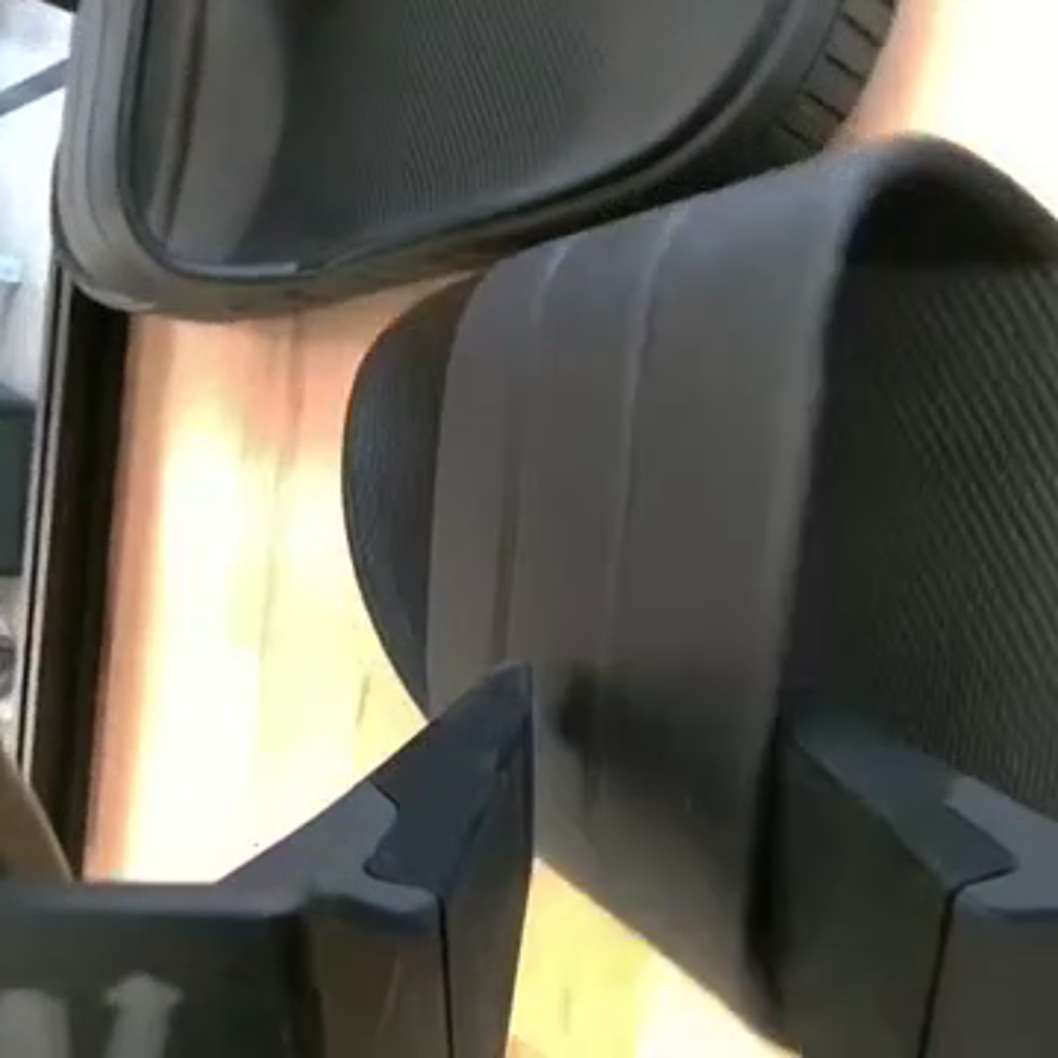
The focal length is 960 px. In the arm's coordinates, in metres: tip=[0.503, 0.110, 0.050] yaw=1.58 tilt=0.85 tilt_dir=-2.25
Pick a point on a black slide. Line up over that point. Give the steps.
Black slide: pixel (321, 151)
Where the gripper would land: (636, 703)
Offset right in the image ≈ -0.092 m
Offset up in the image ≈ 0.113 m
Image right, in the arm's axes = (cos(yaw), sin(yaw)) = (cos(1.58), sin(1.58)) = (-0.009, 1.000)
Image up, in the arm's axes = (-sin(yaw), cos(yaw)) = (-1.000, -0.009)
Move = offset right × image right + offset up × image up = -0.092 × (-0.009, 1.000) + 0.113 × (-1.000, -0.009) = (-0.112, -0.093) m
Target = tip + move = (0.503, 0.110) + (-0.112, -0.093) = (0.391, 0.017) m
Length of the move = √((-0.112)² + (-0.093)²) = 0.146 m
Lined up before the move (within 0.02 m)? 0.146 ≥ 0.02, so no
